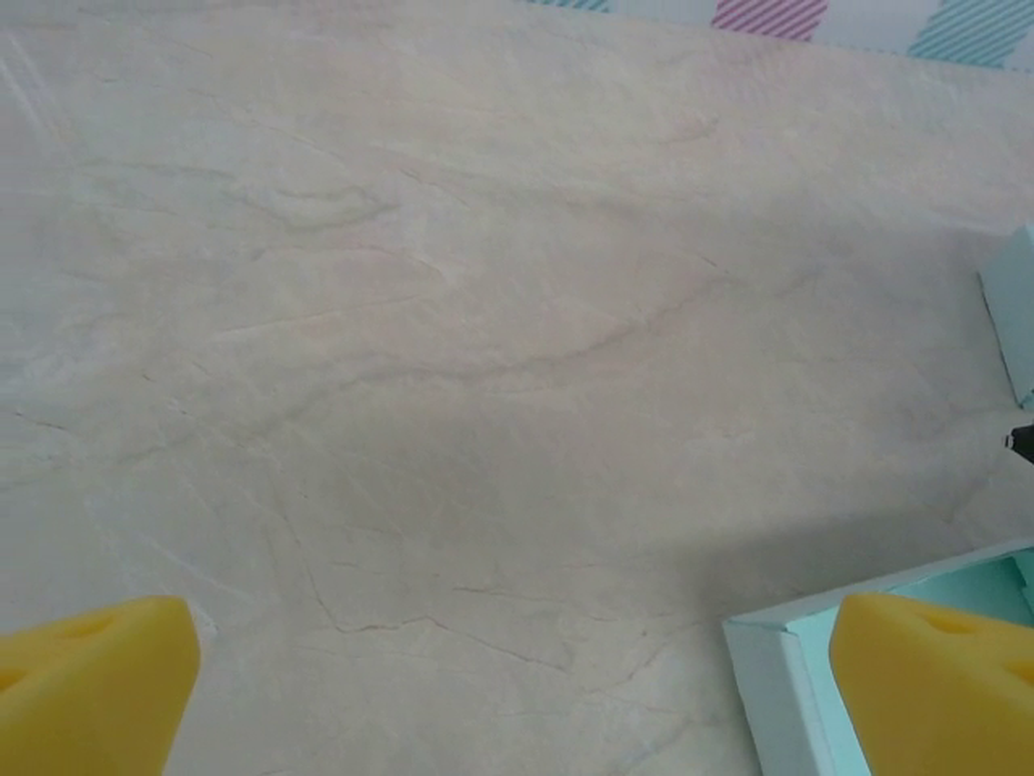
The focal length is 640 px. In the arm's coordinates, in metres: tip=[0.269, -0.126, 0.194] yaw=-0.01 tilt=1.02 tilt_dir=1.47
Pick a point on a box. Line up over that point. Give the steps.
Box: pixel (798, 718)
Going straight down, the gripper lands at: (442, 728)
Gap right in the picture ≈ 0.117 m
Gap up in the picture ≈ 0.000 m
Picture right, in the arm's axes = (cos(yaw), sin(yaw)) = (cos(-0.01), sin(-0.01)) = (1.000, -0.010)
Picture up, in the arm's axes = (-sin(yaw), cos(yaw)) = (0.010, 1.000)
Move = gap right * picture right + gap up * picture up = 0.117 * (1.000, -0.010) + 0.000 * (0.010, 1.000) = (0.117, -0.001) m
Target = tip + move = (0.269, -0.126) + (0.117, -0.001) = (0.386, -0.127) m
Distance to move = sqrt(0.117^2 + (-0.001)^2) = 0.117 m
Lined up before moving (within 0.02 m)? 0.117 >= 0.02, so no
